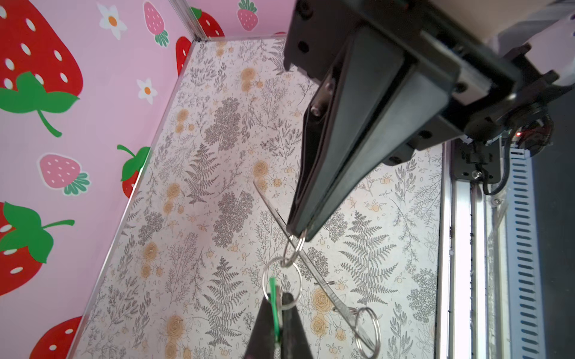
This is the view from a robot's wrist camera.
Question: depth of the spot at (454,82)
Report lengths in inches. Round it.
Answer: 3 in

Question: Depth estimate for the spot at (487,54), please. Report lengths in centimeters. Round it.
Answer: 8 cm

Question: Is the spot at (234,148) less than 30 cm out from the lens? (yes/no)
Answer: no

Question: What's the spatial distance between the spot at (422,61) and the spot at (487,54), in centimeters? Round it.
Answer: 3 cm

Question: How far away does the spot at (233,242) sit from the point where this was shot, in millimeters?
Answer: 448 mm

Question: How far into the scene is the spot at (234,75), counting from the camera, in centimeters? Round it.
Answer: 59 cm

